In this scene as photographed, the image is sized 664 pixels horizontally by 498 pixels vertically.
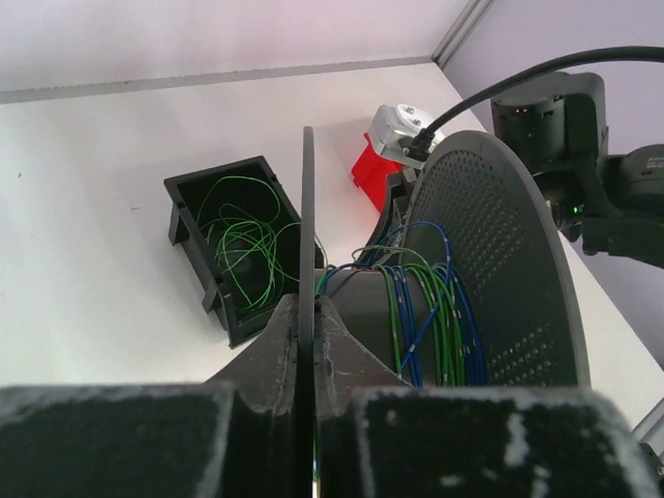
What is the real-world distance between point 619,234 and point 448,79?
0.741 meters

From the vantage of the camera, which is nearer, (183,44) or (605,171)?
(605,171)

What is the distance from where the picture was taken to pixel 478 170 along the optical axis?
0.537ft

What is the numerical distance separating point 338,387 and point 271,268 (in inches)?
17.22

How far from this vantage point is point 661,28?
0.660 m

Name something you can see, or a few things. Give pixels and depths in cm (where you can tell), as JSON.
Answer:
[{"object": "white table", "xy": [27, 208], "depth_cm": 45.8}, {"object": "wound cables", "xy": [425, 322]}, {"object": "spool", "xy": [493, 259], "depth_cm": 14.9}, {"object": "red container", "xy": [367, 166], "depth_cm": 62.7}, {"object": "black bin", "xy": [213, 171], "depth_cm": 47.5}]

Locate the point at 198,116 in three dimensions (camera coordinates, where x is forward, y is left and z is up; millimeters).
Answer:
(609, 185, 183)

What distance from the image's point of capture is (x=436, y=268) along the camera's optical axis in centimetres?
18.5

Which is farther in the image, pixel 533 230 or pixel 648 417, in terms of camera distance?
pixel 648 417

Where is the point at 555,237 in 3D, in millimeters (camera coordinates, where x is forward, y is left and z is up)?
(121, -59, 3)

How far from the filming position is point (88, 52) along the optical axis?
21.15 inches

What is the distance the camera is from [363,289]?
0.578ft

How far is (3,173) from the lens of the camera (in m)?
0.465

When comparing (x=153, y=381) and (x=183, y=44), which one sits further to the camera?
(x=183, y=44)

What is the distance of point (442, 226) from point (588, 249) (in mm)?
193

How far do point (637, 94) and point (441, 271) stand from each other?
2.352ft

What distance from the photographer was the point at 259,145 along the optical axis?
625 mm

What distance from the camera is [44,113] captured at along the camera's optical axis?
0.517 m
